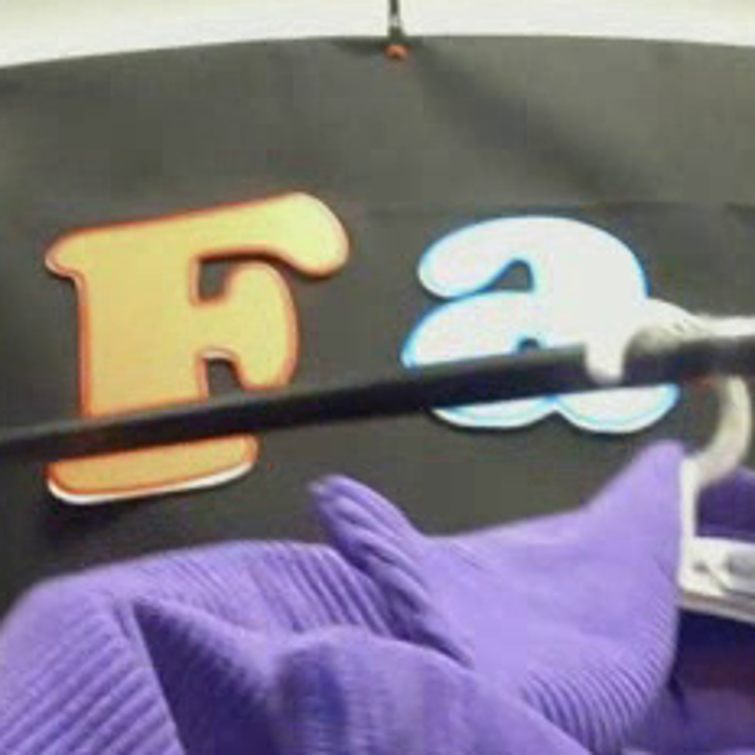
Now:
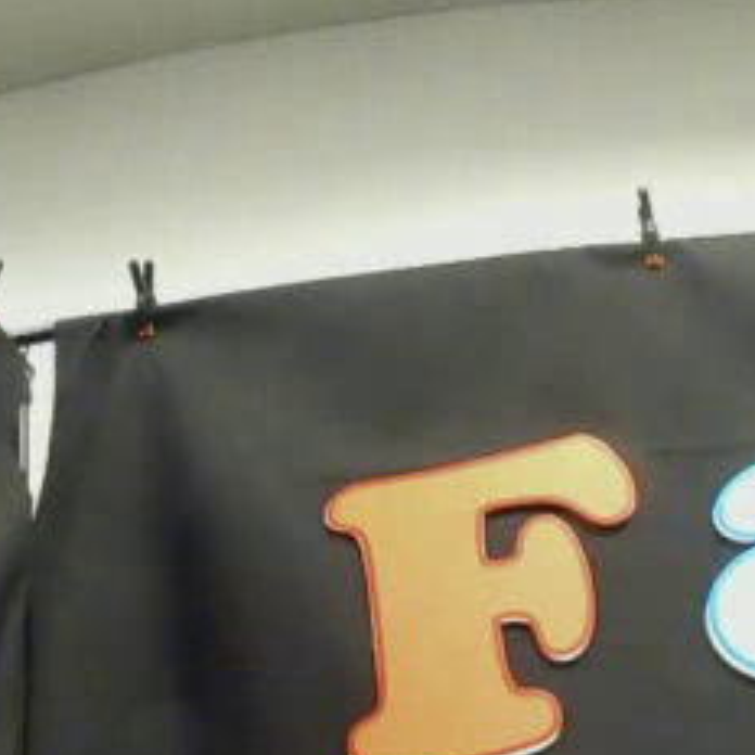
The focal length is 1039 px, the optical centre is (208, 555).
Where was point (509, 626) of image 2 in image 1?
[212, 361]
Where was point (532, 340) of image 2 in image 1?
[265, 113]
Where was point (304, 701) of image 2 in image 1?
[12, 429]
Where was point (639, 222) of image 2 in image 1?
[386, 19]
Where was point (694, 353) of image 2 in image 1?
[423, 131]
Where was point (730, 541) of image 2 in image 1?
[434, 295]
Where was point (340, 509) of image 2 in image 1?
[62, 253]
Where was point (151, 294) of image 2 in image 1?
out of view
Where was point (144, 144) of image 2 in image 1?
out of view
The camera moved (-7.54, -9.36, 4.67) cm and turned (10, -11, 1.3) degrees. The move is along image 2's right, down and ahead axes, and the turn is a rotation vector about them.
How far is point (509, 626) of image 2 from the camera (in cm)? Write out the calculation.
In image 1: (212, 361)
Lens distortion: too large to triangulate
Depth ~ 77.5 cm
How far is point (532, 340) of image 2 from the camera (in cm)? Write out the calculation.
In image 1: (265, 113)
Lens distortion: too large to triangulate
Depth ~ 90.6 cm
